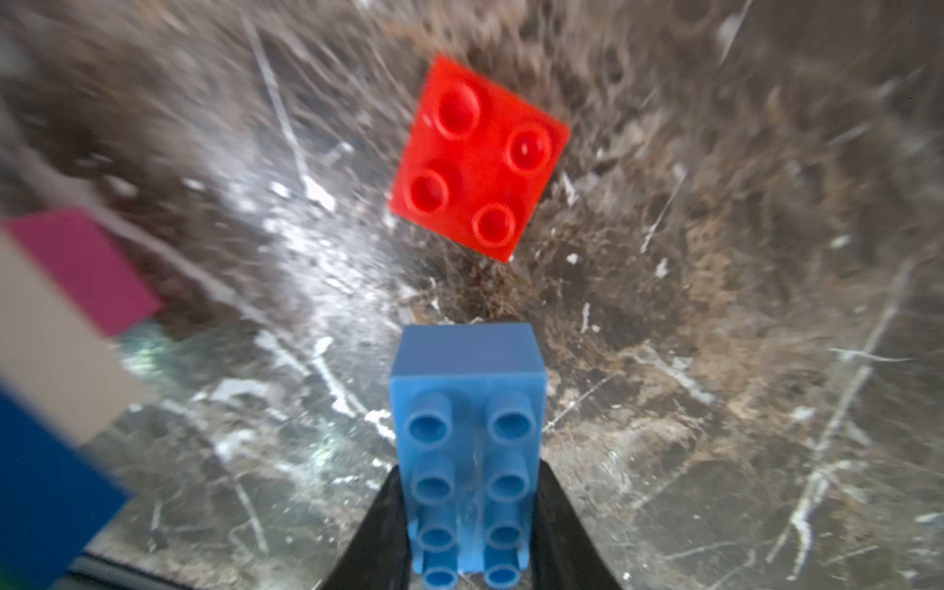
Compute the displacement from the fingertips to the blue brick near (467,375) in the end-effector frame. [centimetres] No need to be exact. Number only. Positive means right and down and forward.
[0, -4, -1]
